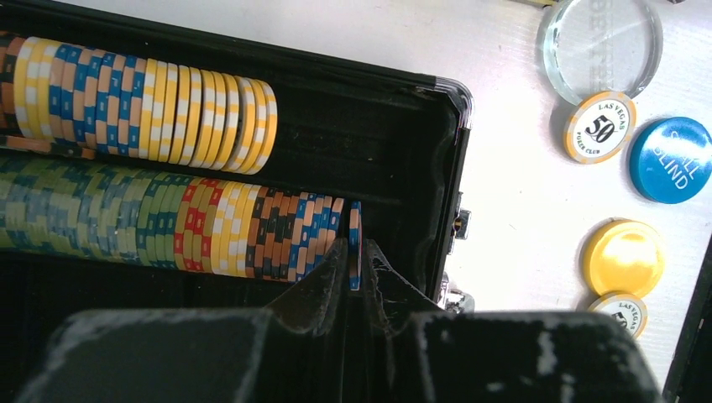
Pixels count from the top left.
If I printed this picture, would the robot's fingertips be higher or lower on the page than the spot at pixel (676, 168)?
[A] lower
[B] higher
[A]
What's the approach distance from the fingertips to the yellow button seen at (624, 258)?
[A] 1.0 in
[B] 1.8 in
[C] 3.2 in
[A]
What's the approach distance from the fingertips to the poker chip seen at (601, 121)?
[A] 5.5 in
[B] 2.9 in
[B]
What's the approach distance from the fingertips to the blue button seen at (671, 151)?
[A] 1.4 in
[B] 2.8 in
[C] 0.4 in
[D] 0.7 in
[B]
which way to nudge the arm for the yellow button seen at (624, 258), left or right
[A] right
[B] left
[A]
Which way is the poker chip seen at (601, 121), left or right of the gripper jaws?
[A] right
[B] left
[A]
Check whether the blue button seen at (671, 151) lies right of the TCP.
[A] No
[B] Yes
[B]
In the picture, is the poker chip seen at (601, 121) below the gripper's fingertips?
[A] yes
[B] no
[B]
